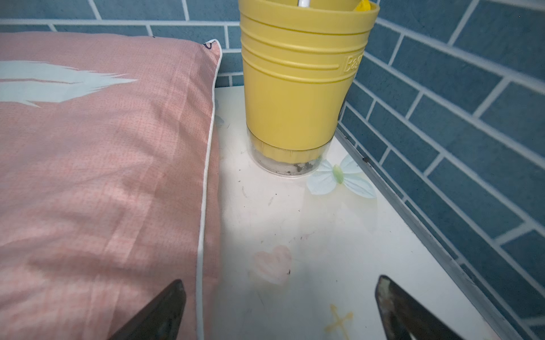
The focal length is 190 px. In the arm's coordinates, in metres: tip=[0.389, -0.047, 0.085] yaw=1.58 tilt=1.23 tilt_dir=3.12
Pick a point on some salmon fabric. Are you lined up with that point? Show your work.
Salmon fabric: at (103, 155)
Spot straight below the gripper: (266, 315)
Offset right in the picture ~ -0.113 m
Offset up in the picture ~ 0.065 m
Picture right, in the arm's axes = (cos(yaw), sin(yaw)) = (cos(1.58), sin(1.58)) = (-0.009, 1.000)
Picture up, in the arm's axes = (-sin(yaw), cos(yaw)) = (-1.000, -0.009)
Move = offset right * picture right + offset up * picture up = -0.113 * (-0.009, 1.000) + 0.065 * (-1.000, -0.009) = (-0.064, -0.114) m
New position = tip + move = (0.389, -0.047) + (-0.064, -0.114) = (0.325, -0.161) m
Distance to move = sqrt((-0.064)**2 + (-0.114)**2) = 0.131 m
Lined up (within 0.02 m)? 0.131 >= 0.02, so no
